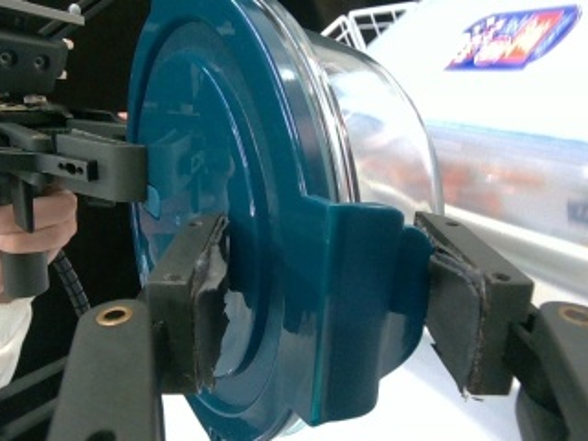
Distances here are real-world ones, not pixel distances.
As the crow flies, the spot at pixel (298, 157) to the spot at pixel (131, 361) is 4 cm.
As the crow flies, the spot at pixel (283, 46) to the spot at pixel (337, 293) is 5 cm.
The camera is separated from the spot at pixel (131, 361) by 6 cm.
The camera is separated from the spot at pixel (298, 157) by 7 cm.
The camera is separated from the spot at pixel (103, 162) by 16 cm.
